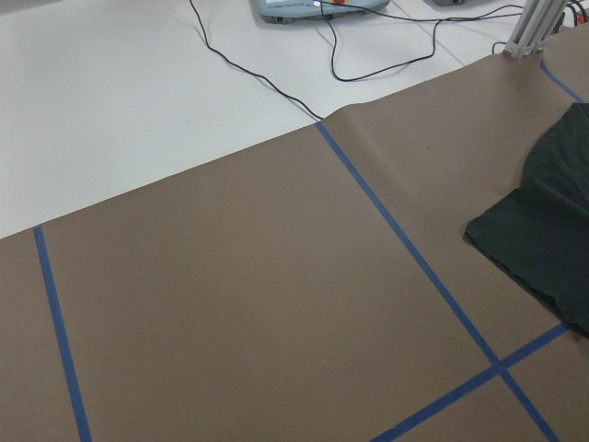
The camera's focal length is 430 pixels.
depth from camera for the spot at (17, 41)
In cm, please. Estimated at 88.9 cm.
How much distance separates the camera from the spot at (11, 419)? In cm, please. Around 42.0 cm.
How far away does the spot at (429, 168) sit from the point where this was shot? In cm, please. Estimated at 59.6 cm.
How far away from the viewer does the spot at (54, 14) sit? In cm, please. It's about 94.2 cm away.
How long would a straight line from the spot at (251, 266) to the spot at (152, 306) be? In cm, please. Close to 12.1 cm.
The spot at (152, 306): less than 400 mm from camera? No
